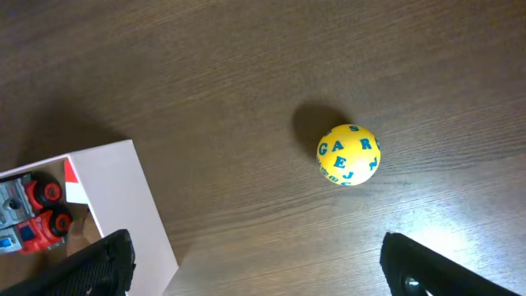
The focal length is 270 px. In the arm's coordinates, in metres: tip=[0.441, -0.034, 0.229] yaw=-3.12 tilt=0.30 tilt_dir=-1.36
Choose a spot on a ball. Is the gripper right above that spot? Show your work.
Ball: pixel (349, 155)
Where the gripper would land: (273, 150)
Offset right in the picture ~ 0.076 m
Offset up in the picture ~ 0.005 m
Picture right, in the arm's axes = (cos(yaw), sin(yaw)) = (cos(-3.12), sin(-3.12)) = (-1.000, -0.022)
Picture up, in the arm's axes = (-sin(yaw), cos(yaw)) = (0.022, -1.000)
Move = offset right * picture right + offset up * picture up = 0.076 * (-1.000, -0.022) + 0.005 * (0.022, -1.000) = (-0.076, -0.007) m
New position = tip + move = (0.441, -0.034) + (-0.076, -0.007) = (0.365, -0.041) m
Length of the move = sqrt((-0.076)**2 + (-0.007)**2) = 0.076 m
Lined up (within 0.02 m)? 0.076 >= 0.02, so no
